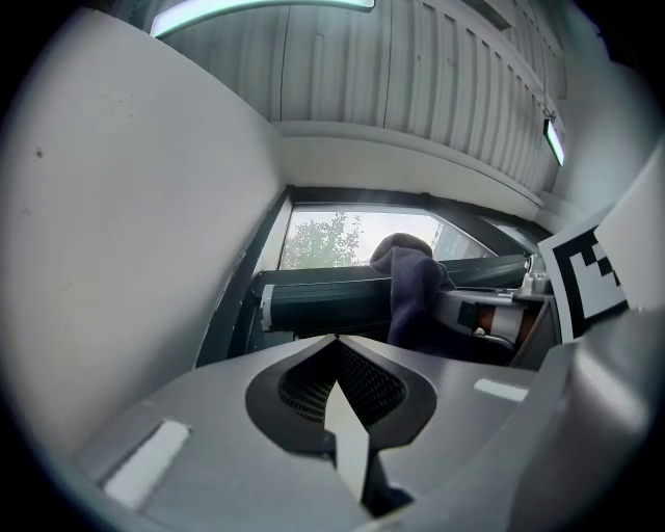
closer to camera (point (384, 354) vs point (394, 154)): Point (384, 354).
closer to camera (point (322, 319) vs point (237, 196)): Point (322, 319).
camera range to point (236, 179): 23 centimetres.
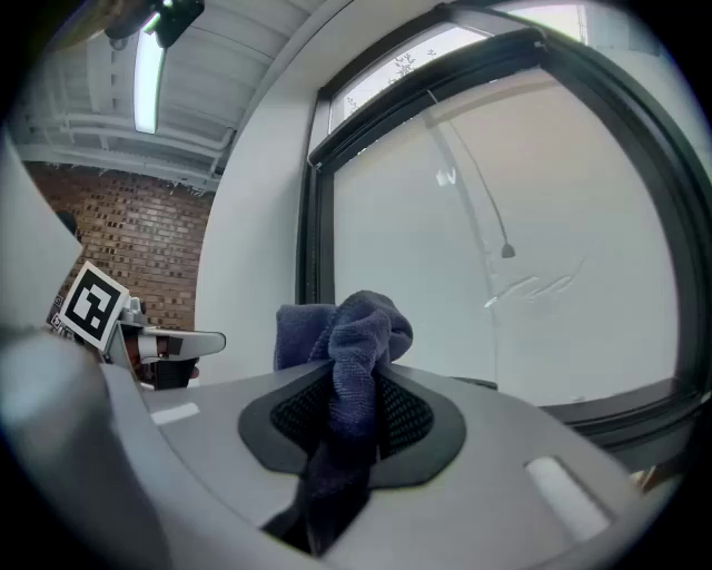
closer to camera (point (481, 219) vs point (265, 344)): Point (481, 219).
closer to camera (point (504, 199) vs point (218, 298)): Point (504, 199).
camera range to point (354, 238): 48 centimetres.
